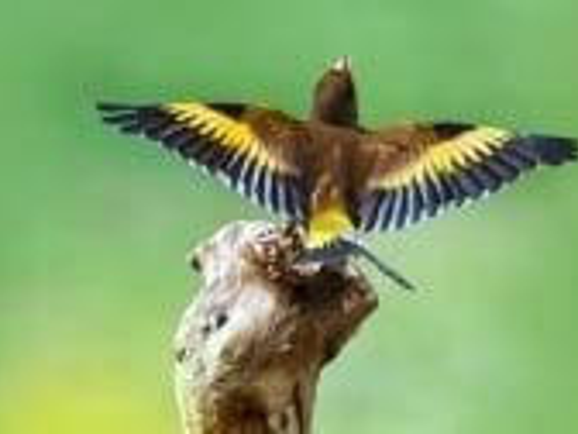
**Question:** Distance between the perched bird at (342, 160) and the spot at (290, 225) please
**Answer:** 0.04 meters

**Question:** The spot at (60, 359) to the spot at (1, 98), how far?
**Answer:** 0.14 meters

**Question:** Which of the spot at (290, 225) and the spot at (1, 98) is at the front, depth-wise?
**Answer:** the spot at (290, 225)

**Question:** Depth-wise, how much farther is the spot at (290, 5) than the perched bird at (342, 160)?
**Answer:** 0.24 meters

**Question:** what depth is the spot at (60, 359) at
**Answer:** 1.75 meters

